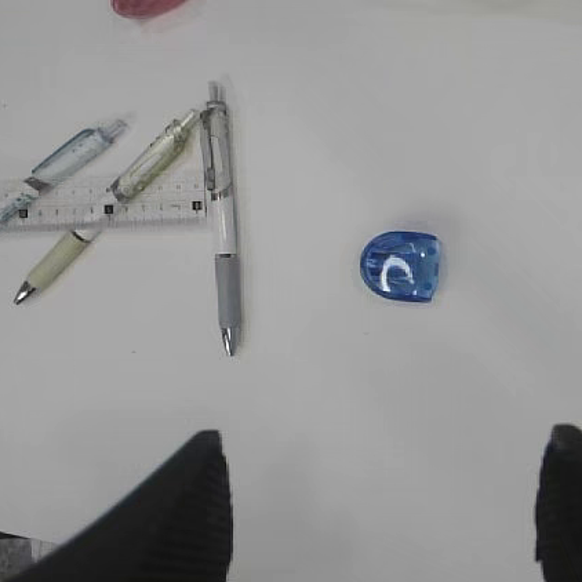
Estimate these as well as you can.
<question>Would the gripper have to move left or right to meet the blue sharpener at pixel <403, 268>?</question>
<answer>right</answer>
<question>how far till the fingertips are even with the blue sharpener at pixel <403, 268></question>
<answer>8.8 inches</answer>
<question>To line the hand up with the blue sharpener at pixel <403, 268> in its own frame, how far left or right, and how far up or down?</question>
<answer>0.6 inches right / 2.1 inches down</answer>
